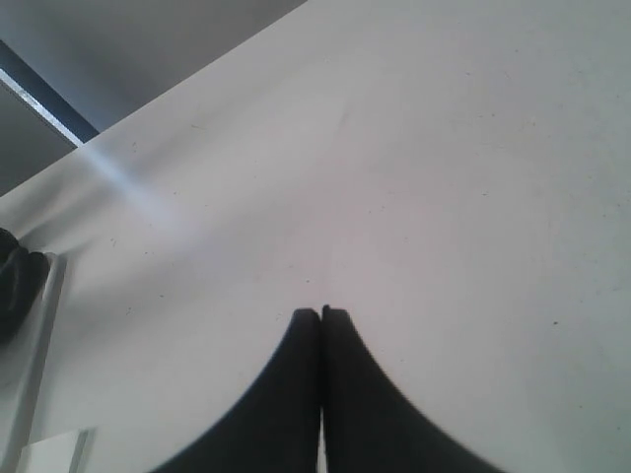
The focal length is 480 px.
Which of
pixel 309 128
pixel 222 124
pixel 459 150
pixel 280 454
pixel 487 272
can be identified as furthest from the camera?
pixel 222 124

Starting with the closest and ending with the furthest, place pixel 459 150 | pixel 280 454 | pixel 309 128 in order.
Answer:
pixel 280 454
pixel 459 150
pixel 309 128

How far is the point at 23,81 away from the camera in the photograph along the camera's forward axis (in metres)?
0.677

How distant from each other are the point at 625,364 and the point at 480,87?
0.228 m

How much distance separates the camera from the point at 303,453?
63mm

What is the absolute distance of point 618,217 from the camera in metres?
0.237

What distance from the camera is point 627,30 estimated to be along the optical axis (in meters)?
0.324

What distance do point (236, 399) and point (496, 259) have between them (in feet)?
0.529

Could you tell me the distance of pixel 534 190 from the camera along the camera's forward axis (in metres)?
0.273

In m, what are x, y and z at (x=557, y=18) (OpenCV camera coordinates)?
(0.184, -0.149, 0.371)

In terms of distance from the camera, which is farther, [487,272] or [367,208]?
[367,208]

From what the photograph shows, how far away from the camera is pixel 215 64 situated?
70.9 centimetres

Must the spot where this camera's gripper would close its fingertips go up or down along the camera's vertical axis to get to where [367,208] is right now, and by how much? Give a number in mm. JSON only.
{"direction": "up", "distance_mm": 36}

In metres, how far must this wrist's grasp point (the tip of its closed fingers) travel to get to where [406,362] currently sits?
0.132

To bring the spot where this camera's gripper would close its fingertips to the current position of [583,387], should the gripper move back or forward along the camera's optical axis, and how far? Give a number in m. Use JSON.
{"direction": "forward", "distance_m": 0.074}

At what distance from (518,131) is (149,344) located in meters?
0.287

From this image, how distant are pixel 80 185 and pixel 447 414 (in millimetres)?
576

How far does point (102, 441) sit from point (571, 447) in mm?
260

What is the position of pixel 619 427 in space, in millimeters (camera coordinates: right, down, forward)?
(112, 78, 179)

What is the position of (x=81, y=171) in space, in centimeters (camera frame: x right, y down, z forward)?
(-32.2, -5.9, 67.7)

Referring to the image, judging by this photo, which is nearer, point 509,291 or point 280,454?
point 280,454

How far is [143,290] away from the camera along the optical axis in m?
0.395

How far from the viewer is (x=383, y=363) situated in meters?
0.243

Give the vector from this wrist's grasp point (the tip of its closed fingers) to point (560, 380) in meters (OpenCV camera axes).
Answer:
(0.099, 0.036, 0.080)

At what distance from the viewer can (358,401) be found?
0.251ft

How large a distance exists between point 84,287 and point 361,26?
397 millimetres

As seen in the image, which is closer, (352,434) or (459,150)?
(352,434)
